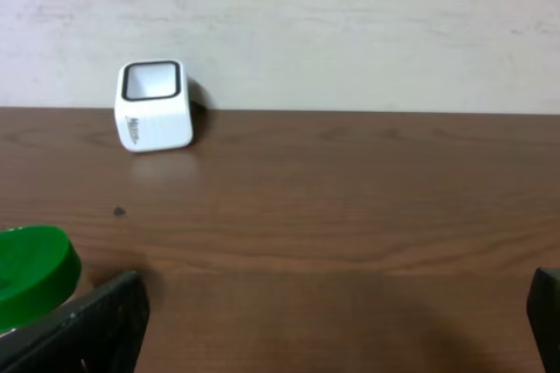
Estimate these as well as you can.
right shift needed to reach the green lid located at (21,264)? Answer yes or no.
No.
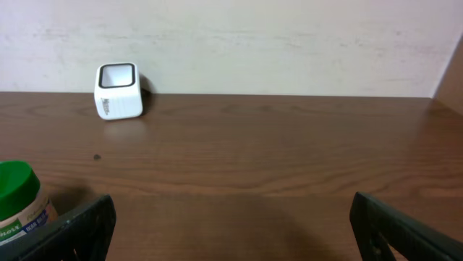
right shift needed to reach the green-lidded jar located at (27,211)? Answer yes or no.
No.
